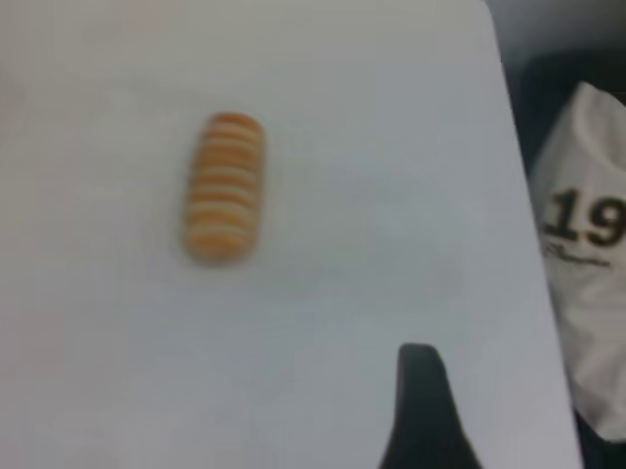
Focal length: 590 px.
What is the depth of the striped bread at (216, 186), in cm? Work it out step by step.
Real size ≈ 6.0 cm
Edges: (190, 183), (260, 191)
Size in the image = √((260 − 190)² + (191 − 183)²) = 70 px
Distance from the camera = focal length × real size / size in the image = 590 × 6.0 / 70 = 50.6 cm
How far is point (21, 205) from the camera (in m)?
0.507
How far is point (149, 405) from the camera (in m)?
0.441
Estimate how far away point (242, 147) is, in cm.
51.5
